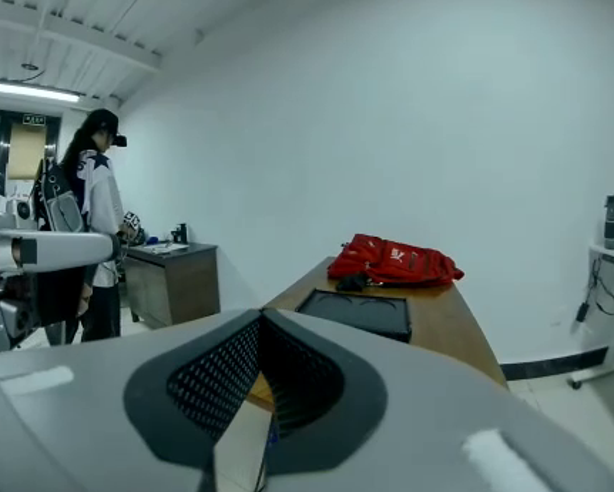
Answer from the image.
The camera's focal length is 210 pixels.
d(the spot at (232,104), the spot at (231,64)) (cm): 37.0
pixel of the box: (356,313)
